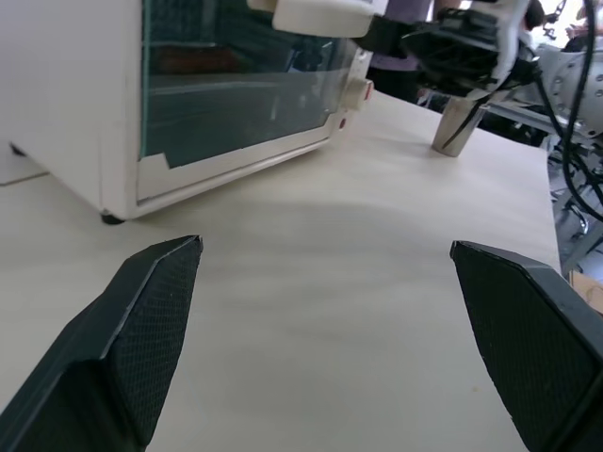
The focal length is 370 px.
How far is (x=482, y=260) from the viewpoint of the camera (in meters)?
0.086

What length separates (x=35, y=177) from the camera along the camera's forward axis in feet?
0.890

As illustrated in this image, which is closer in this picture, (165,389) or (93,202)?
(165,389)

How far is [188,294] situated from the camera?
9.3cm

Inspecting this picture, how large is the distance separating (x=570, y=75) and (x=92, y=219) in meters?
0.394

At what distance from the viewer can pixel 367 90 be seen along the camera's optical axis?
419 millimetres

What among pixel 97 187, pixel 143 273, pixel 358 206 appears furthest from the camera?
pixel 358 206

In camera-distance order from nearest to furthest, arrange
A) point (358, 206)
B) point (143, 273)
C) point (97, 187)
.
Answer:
point (143, 273)
point (97, 187)
point (358, 206)

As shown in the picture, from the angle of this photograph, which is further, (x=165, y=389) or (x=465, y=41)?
(x=465, y=41)

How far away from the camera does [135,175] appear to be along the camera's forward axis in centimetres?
21.7

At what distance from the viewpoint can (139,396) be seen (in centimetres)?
6.5

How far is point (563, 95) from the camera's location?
0.318 metres

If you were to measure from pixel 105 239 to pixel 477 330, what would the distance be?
0.227 metres

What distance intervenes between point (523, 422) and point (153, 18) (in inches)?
8.35

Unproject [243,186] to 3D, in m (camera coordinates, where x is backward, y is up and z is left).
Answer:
(-0.329, 0.036, 0.051)

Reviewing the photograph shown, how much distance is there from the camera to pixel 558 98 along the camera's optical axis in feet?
1.059

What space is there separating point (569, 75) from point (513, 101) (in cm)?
4.4

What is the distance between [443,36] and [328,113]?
0.157m

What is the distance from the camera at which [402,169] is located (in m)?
0.445

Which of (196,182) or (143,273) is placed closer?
(143,273)

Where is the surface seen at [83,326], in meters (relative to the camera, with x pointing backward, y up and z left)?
(-0.060, -0.016, 0.036)

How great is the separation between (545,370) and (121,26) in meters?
0.204

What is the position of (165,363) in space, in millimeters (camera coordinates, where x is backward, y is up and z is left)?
(-75, -28, 28)
